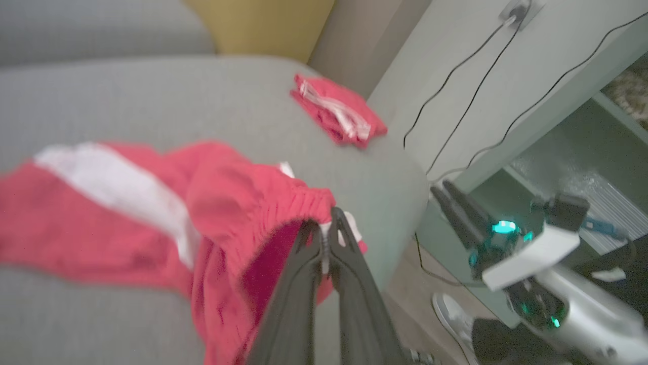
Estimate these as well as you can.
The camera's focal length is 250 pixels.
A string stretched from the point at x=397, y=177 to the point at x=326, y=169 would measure 19.3 cm.
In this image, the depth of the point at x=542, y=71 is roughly 67.1 cm.
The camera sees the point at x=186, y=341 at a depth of 18.7 cm.
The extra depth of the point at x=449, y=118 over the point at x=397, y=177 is 35.2 cm.
